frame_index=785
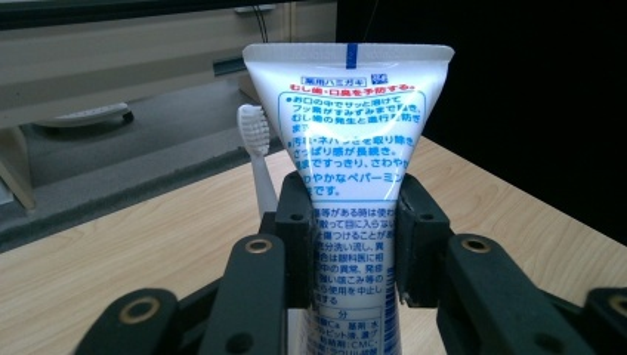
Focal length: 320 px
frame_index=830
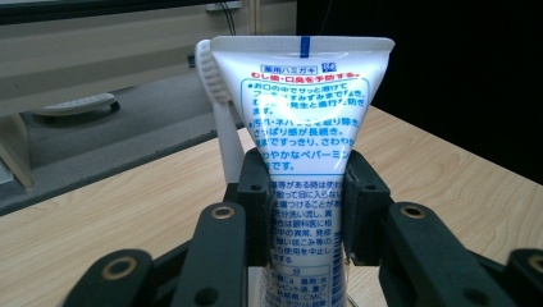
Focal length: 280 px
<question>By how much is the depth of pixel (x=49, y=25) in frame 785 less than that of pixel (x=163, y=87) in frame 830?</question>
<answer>1263 mm</answer>
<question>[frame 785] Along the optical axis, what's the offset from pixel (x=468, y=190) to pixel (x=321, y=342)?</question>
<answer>around -358 mm</answer>
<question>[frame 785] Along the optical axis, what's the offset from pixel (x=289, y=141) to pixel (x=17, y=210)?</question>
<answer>around 1091 mm</answer>
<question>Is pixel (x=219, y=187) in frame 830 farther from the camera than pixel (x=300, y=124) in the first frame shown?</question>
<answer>yes</answer>
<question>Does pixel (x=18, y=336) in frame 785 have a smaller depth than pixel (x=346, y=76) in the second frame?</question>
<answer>no</answer>
